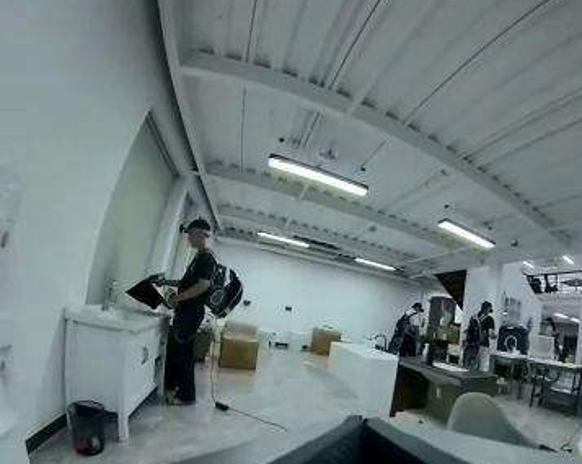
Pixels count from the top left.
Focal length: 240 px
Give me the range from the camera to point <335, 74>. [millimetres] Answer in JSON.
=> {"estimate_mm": 1984}
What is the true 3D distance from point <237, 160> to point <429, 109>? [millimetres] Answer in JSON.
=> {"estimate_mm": 2572}
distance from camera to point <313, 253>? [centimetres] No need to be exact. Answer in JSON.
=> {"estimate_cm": 518}
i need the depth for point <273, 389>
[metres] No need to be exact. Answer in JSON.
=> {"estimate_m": 2.73}
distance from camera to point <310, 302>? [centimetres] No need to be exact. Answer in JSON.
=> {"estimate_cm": 491}
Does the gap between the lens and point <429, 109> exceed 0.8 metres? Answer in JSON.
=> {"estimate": true}
